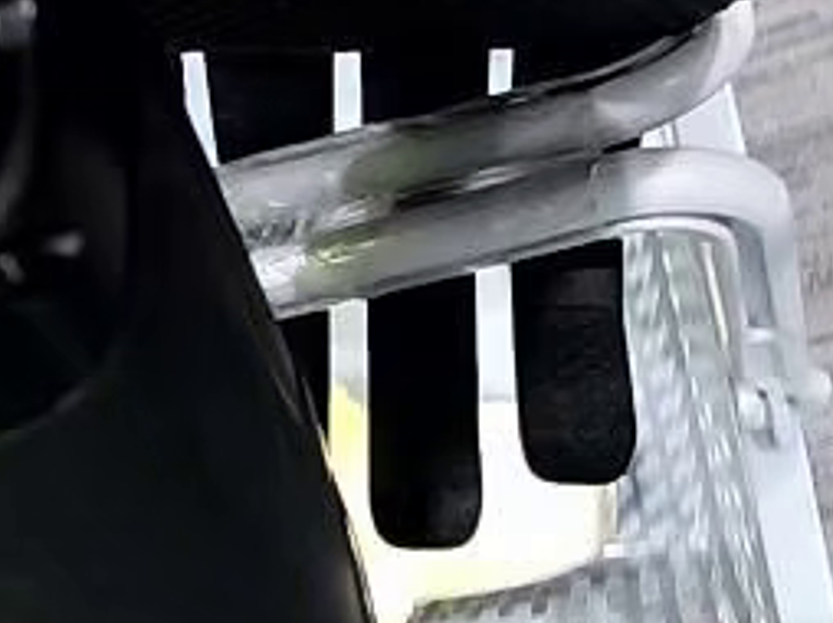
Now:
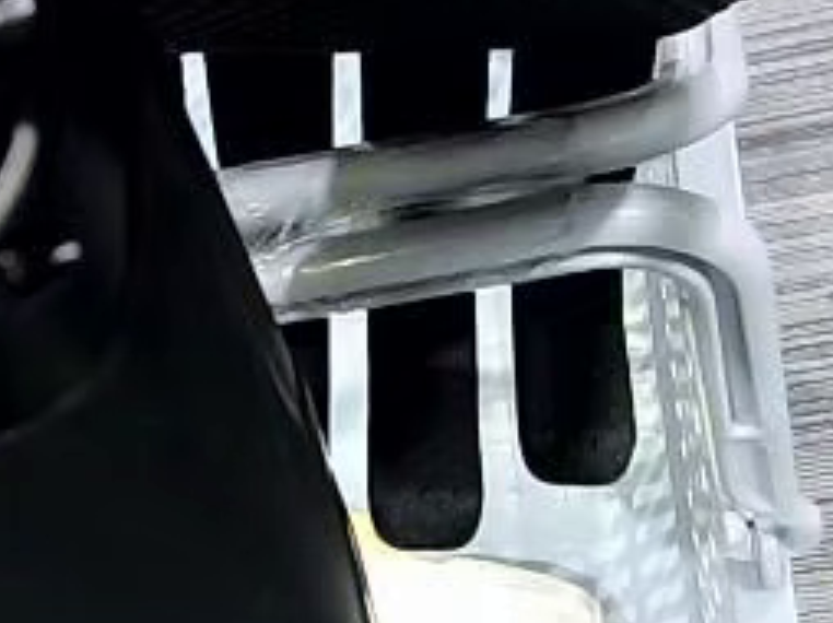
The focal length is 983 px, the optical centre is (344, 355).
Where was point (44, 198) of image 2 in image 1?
on the gripper
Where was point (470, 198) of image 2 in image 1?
moved
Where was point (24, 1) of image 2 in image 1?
on the gripper
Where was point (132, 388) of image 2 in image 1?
on the gripper
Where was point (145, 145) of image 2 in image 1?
on the gripper
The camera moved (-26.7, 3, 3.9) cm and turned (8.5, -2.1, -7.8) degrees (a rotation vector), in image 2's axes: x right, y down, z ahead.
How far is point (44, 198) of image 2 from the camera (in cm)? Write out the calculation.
In image 1: it moves with the camera, so can't triangulate
Depth ≈ 5.5 cm
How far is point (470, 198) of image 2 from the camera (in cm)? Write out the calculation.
In image 1: it moved, so can't triangulate
Depth ≈ 10.2 cm
